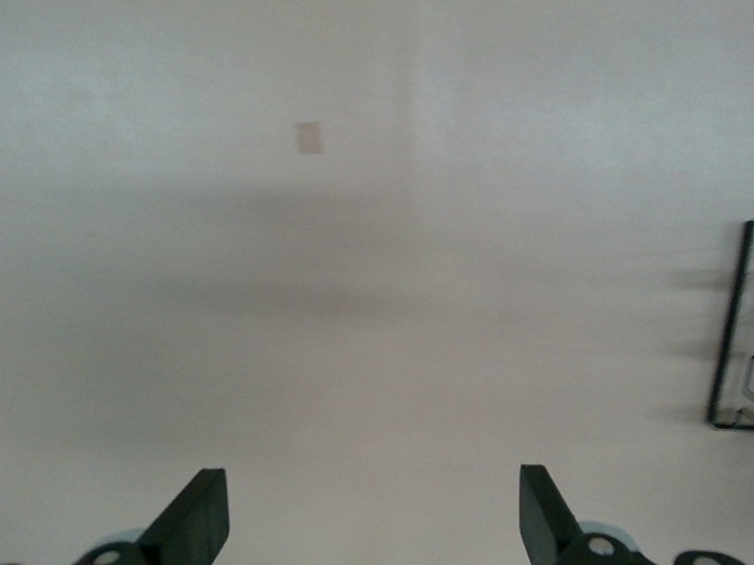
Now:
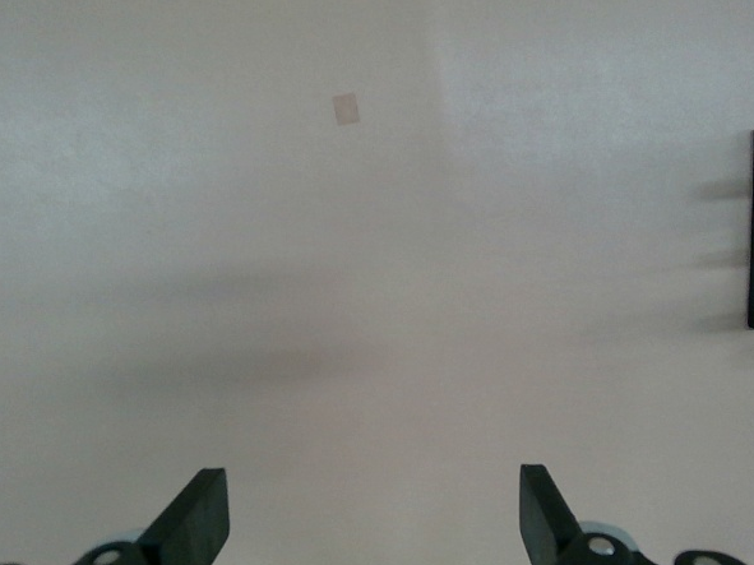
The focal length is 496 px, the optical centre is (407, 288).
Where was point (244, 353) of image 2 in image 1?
[180, 371]
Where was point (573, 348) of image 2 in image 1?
[519, 416]
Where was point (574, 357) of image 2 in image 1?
[519, 425]
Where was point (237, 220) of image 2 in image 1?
[185, 237]
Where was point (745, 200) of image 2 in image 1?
[724, 294]
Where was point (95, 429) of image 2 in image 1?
[23, 421]
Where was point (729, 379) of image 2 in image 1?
[677, 470]
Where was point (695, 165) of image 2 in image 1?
[677, 249]
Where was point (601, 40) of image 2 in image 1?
[595, 102]
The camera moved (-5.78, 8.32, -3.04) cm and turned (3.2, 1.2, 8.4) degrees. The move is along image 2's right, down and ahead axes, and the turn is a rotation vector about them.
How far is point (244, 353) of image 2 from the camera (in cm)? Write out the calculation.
Same point in image 1: (180, 371)
Lens distortion: small
Corrected for the turn = (180, 371) rotated by (-3.2, -1.2, -8.4) degrees = (181, 435)
Shift in y = 435 - 353 = 82 px
Pixels from centre = 435 - 288 = 147 px
Depth = (focal length × move down - pixels from centre × move ahead) / shift = (496 × 8.32 - 147 × (-3.04)) / 82 = (4126.72 - (-446.88)) / 82 = 4573.6 / 82 = 55.8 cm
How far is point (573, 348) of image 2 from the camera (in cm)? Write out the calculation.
Same point in image 1: (519, 416)
Lens distortion: small
Corrected for the turn = (519, 416) rotated by (-3.2, -1.2, -8.4) degrees = (529, 428)
Shift in y = 428 - 348 = 80 px
Pixels from centre = 428 - 288 = 140 px
Depth = (focal length × move down - pixels from centre × move ahead) / shift = (496 × 8.32 - 140 × (-3.04)) / 80 = (4126.72 - (-425.6)) / 80 = 4552.32 / 80 = 56.9 cm
